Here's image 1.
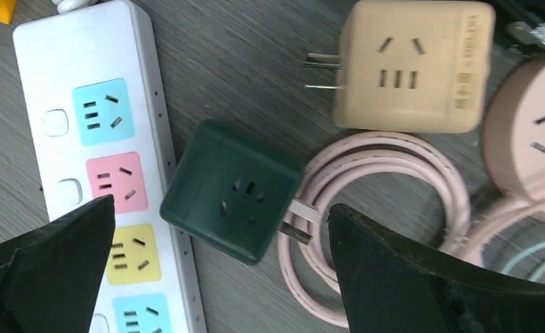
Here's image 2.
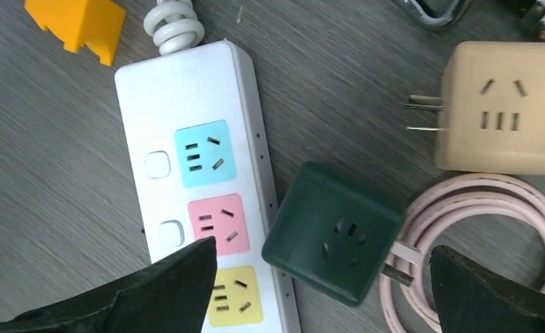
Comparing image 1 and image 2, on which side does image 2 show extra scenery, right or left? left
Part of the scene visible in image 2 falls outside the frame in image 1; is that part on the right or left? left
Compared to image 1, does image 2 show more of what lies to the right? no
